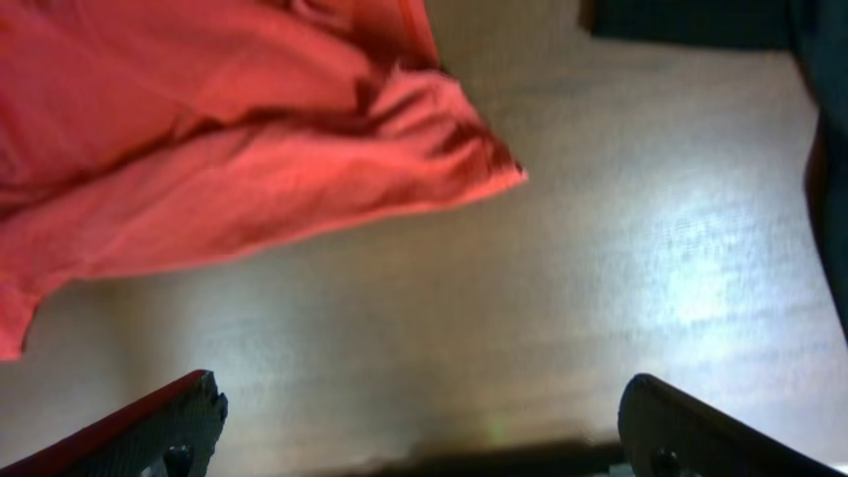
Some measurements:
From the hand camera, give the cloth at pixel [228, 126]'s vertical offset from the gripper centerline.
Shift 1.9 cm up to line up.
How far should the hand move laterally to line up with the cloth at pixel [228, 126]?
Roughly 13.1 cm to the left.
